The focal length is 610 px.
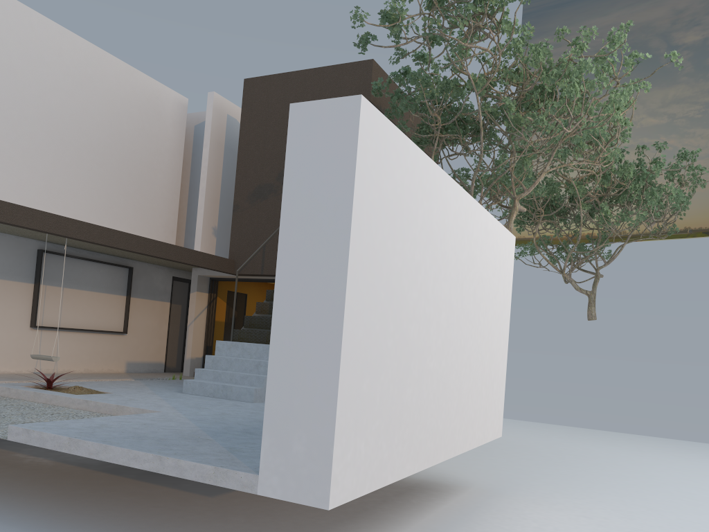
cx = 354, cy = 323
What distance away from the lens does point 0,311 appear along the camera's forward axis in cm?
952

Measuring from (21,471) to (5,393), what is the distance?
133cm

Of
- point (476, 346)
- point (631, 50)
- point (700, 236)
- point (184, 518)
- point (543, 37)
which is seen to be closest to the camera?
point (184, 518)

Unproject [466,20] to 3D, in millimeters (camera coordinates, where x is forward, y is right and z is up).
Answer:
(7134, 1305, 3539)

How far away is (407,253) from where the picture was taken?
424 centimetres

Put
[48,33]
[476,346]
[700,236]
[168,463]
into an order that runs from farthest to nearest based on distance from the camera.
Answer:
[700,236], [48,33], [476,346], [168,463]

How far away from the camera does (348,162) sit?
350 cm

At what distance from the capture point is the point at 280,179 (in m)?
11.2

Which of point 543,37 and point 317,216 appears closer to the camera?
point 317,216

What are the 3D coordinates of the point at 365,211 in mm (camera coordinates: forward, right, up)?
(3617, 64, 664)

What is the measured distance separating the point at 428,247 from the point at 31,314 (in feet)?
26.1

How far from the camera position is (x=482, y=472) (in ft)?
27.0

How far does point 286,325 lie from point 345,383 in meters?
0.49

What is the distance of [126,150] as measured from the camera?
11553mm

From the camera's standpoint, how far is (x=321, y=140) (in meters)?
3.59

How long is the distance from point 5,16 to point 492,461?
32.9 ft

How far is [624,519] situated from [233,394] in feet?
15.4

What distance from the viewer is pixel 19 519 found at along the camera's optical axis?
481 cm

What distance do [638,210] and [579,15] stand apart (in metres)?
11.0

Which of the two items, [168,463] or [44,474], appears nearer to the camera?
[168,463]

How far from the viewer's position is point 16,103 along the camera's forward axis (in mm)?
9571

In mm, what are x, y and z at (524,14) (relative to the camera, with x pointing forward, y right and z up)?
(21928, 6097, 11076)

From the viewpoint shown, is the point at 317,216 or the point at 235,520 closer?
the point at 317,216
